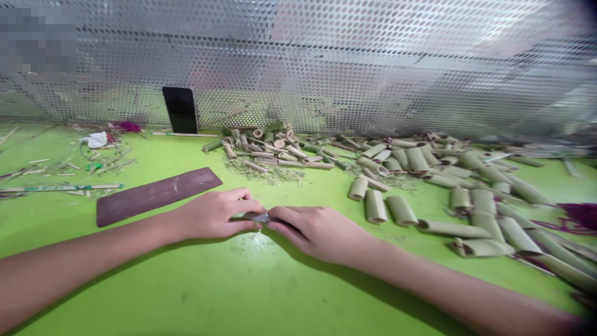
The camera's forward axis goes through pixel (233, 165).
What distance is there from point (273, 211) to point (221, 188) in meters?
0.12

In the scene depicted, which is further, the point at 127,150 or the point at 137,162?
the point at 127,150

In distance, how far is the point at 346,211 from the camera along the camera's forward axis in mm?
283

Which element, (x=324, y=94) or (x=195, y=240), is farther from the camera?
(x=324, y=94)

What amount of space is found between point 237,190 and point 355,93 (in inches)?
21.45

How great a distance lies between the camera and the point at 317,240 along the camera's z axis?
183mm

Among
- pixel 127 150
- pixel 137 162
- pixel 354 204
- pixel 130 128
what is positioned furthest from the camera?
pixel 130 128

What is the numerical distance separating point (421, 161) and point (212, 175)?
1.657ft

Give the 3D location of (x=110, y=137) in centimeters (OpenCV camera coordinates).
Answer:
(-34.4, -10.5, 41.4)

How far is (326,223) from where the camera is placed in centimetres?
19.0

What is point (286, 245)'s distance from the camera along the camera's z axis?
215 mm

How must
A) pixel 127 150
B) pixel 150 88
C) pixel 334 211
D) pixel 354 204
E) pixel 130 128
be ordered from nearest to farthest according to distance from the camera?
pixel 334 211, pixel 354 204, pixel 127 150, pixel 130 128, pixel 150 88

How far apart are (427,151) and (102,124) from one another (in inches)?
36.09

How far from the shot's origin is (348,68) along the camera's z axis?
39.1cm

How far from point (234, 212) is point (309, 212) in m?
0.11

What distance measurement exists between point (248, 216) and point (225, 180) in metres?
0.12

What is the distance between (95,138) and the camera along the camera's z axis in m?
0.38

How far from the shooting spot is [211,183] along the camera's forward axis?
31.4cm

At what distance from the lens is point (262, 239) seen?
231 mm

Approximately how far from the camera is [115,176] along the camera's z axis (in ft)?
1.02

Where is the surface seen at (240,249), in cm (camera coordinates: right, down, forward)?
(0.9, 16.3, 21.7)

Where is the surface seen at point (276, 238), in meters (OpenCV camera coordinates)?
(0.064, 0.146, 0.223)

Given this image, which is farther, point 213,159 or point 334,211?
point 213,159
